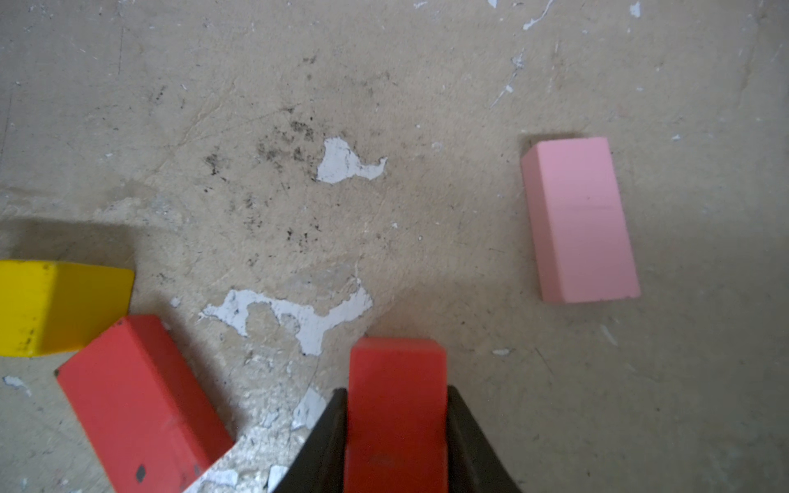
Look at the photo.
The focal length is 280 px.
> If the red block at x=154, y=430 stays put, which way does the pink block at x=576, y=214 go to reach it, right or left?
Left
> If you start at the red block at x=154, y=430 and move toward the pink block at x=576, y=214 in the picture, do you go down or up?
Up
